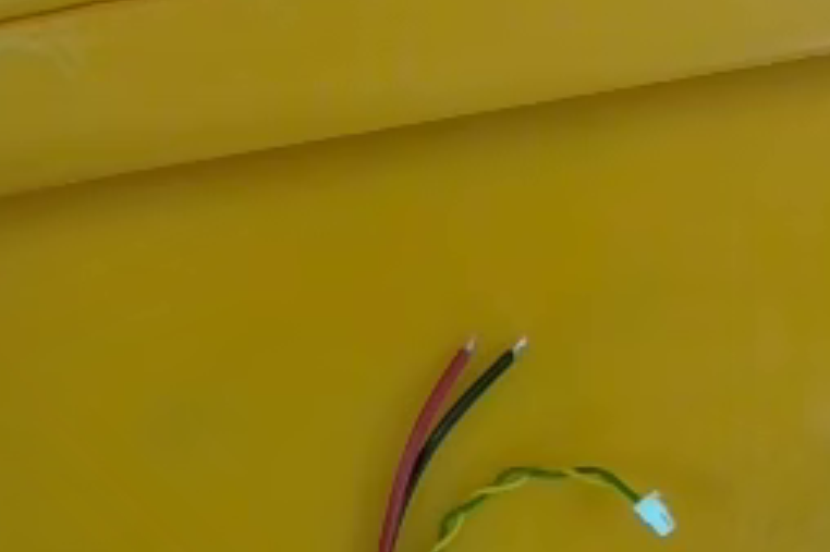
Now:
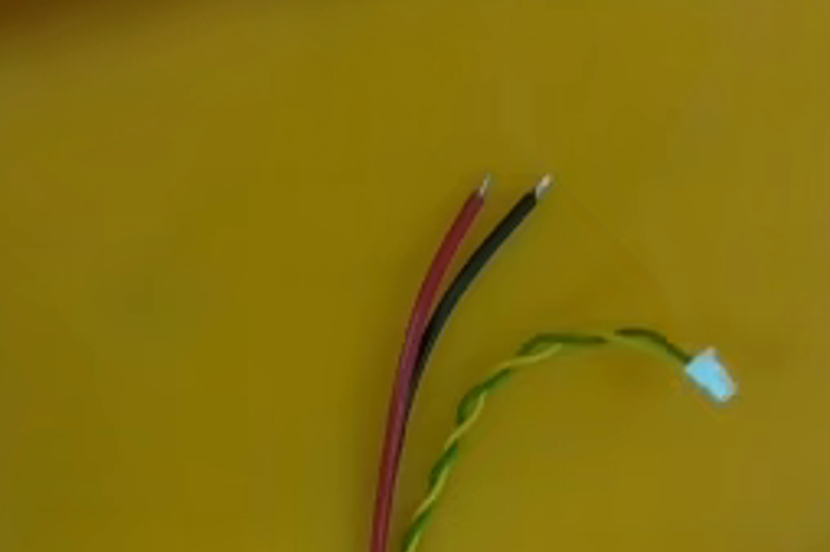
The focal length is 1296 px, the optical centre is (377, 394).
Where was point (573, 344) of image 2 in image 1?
[541, 475]
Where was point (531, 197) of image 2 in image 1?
[509, 355]
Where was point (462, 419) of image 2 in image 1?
[444, 534]
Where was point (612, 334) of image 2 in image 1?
[573, 471]
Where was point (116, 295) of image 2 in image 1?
[151, 421]
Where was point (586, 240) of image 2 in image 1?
[555, 390]
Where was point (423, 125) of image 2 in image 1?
[420, 292]
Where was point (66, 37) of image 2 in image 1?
[119, 209]
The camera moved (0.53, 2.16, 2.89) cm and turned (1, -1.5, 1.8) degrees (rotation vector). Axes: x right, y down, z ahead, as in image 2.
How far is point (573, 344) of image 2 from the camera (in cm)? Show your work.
Match in image 1: (541, 475)
Lens distortion: small
Corrected for the turn = (541, 475) rotated by (-1, 1.5, -1.8) degrees = (579, 492)
Disparity in y = 492 - 344 = 148 px
Pixels from centre = 492 - 394 = 98 px
Depth = (focal length · move down - pixels from centre · move ahead) / disparity = (1296 · 2.16 - 98 · 2.89) / 148 = (2799.36 - 283.22) / 148 = 2516.14 / 148 = 17.0 cm
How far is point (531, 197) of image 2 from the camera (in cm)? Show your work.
Match in image 1: (509, 355)
Lens distortion: small
Corrected for the turn = (509, 355) rotated by (-1, 1.5, -1.8) degrees = (542, 373)
Disparity in y = 373 - 197 = 176 px
Pixels from centre = 373 - 394 = -21 px
Depth = (focal length · move down - pixels from centre · move ahead) / disparity = (1296 · 2.16 - (-21) · 2.89) / 176 = (2799.36 - (-60.69)) / 176 = 2860.05 / 176 = 16.3 cm
